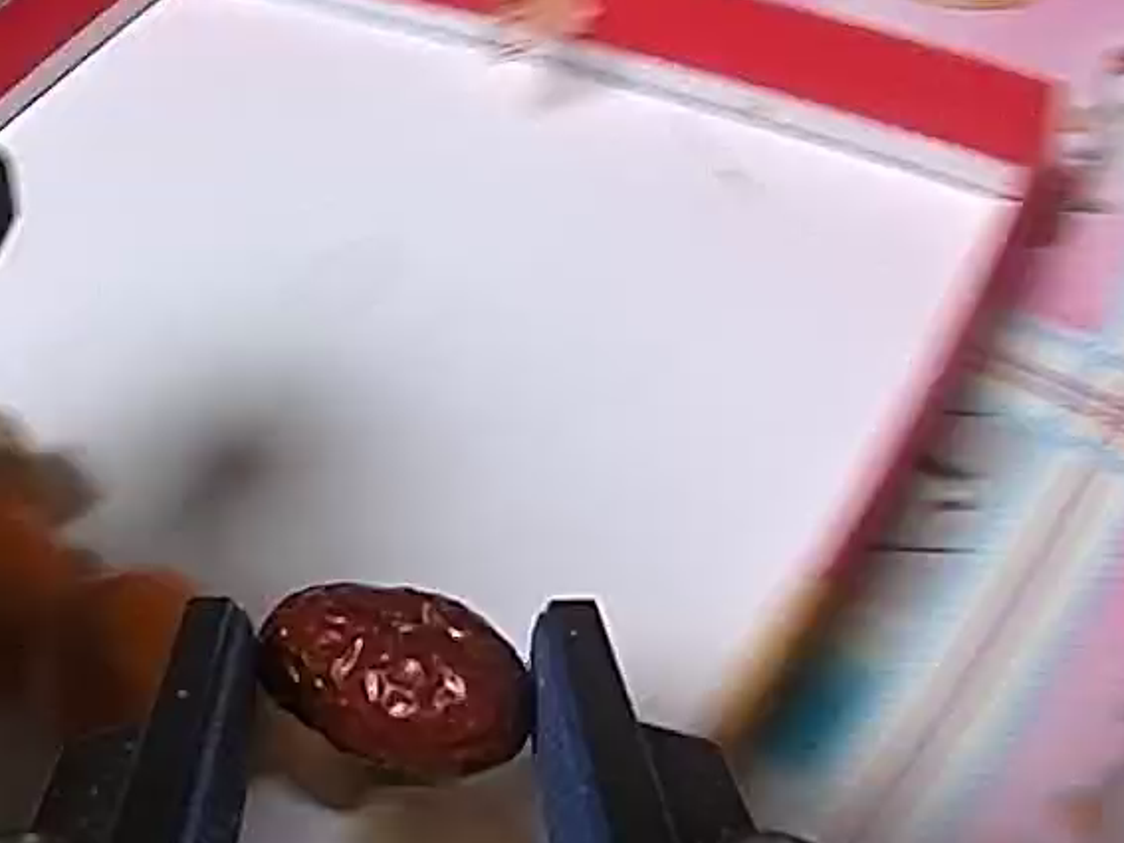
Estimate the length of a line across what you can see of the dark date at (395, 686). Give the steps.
Actual size ≈ 1.9 cm
Edges: (389, 772), (403, 588)
Size in pixels = sqrt((403 - 389)^2 + (772 - 588)^2) = 185 px
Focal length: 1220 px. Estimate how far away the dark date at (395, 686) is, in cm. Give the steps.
Depth = focal length * actual size / size in pixels = 1220 * 1.9 / 185 = 12.5 cm
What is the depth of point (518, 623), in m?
0.181
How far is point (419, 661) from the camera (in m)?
0.116
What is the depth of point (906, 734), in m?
0.153
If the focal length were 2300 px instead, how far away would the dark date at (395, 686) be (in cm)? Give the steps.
Depth = focal length * actual size / size in pixels = 2300 * 1.9 / 185 = 23.6 cm
